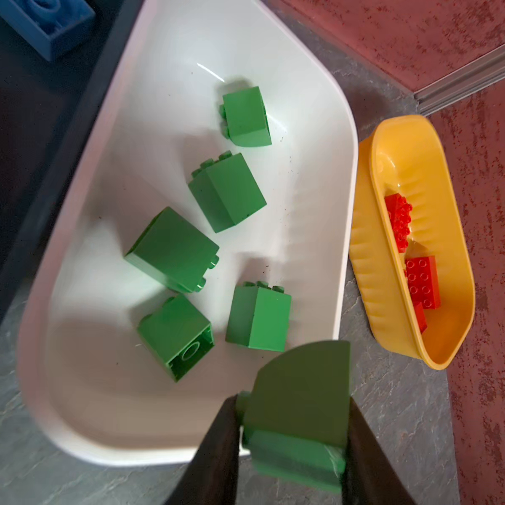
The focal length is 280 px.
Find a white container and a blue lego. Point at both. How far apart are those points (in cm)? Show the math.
White container: pixel (104, 425), depth ≈ 11.9 cm
Blue lego: pixel (54, 23), depth ≈ 14.7 cm
Offset in the image plane ≈ 18.4 cm
Depth offset = 14.7 − 11.9 = 2.8 cm
Distance = √(offset in the image plane² + depth offset²) = √(18.4² + 2.8²) = 18.6 cm
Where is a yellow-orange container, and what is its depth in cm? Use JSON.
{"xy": [402, 158], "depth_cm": 37.4}
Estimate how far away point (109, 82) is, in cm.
12.1
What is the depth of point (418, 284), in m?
0.375
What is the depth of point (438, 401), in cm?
41.5
